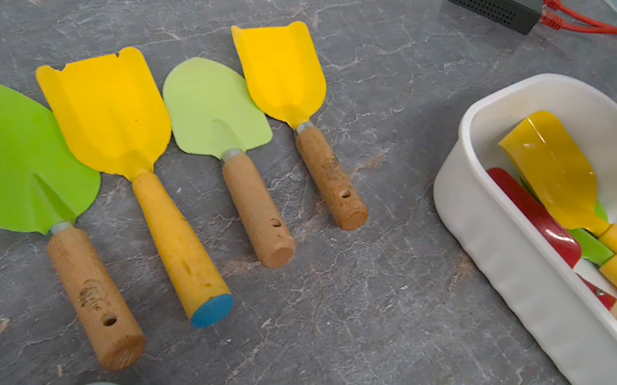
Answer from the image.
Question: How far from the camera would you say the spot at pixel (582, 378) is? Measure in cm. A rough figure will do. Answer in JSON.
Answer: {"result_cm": 24}

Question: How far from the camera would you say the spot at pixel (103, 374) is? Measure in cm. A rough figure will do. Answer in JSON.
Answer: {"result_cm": 19}

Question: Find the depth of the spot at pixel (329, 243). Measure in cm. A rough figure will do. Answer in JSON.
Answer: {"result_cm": 27}

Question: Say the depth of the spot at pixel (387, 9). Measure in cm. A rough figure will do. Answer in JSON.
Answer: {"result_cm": 45}

